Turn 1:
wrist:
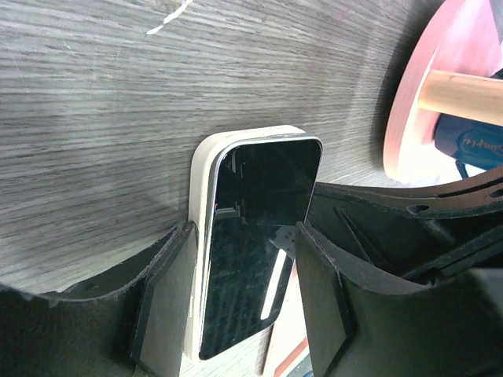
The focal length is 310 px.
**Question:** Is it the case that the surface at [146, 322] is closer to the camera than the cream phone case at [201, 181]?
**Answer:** yep

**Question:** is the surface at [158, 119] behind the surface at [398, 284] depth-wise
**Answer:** yep

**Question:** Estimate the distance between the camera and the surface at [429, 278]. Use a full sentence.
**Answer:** The surface at [429, 278] appears at a camera distance of 14.6 centimeters.

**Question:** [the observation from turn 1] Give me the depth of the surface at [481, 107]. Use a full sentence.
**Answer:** From where the picture was taken, the surface at [481, 107] is about 21.6 centimeters away.

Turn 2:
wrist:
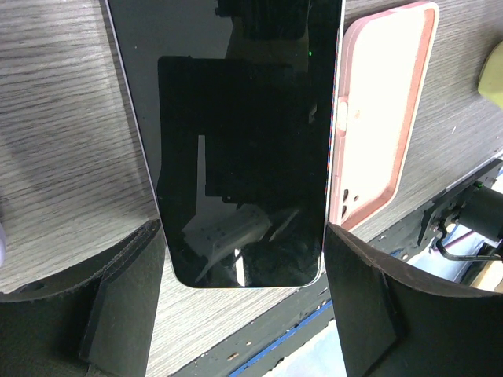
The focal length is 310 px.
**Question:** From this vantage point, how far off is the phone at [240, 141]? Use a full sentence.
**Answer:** Looking through the camera, the phone at [240, 141] is about 12.1 centimeters away.

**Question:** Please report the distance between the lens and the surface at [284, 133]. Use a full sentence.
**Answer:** The camera sees the surface at [284, 133] at a depth of 12.0 centimeters.

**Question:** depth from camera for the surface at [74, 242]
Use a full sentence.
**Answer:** Looking through the camera, the surface at [74, 242] is about 13.7 centimeters away.

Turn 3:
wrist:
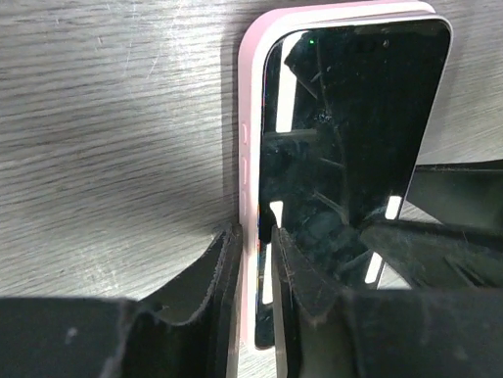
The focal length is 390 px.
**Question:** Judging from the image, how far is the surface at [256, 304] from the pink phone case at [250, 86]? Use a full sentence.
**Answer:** The pink phone case at [250, 86] lies at a distance from the surface at [256, 304] of about 10.1 centimeters.

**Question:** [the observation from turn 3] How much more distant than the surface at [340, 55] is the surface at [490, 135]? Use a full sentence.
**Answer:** Measured from the camera, the surface at [490, 135] sits behind the surface at [340, 55] by 11.9 centimeters.

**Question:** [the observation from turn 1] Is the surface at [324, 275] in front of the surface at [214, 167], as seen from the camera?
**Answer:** yep

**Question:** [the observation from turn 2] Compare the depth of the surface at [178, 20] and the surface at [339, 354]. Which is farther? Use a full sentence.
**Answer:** Comparing the surface at [178, 20] with the surface at [339, 354], the object at greater depth is the surface at [339, 354].

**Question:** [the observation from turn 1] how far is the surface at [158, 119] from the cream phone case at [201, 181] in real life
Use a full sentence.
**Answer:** The 3D distance between the cream phone case at [201, 181] and the surface at [158, 119] comes to 3.2 centimeters.

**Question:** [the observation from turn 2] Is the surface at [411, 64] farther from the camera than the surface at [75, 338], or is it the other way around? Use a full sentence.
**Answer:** Between the surface at [411, 64] and the surface at [75, 338], the one lying at greater depth is the surface at [411, 64].

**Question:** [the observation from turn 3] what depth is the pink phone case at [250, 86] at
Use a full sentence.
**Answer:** The pink phone case at [250, 86] lies at roughly 11.4 centimeters from the camera.

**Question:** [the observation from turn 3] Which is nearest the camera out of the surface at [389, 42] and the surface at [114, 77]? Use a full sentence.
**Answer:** The surface at [389, 42] and the surface at [114, 77] differ in depth, and the closer of them is the surface at [114, 77].

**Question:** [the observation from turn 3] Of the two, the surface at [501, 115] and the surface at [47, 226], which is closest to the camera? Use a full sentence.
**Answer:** From the camera's viewpoint, the closer of the surface at [501, 115] and the surface at [47, 226] is the surface at [47, 226].

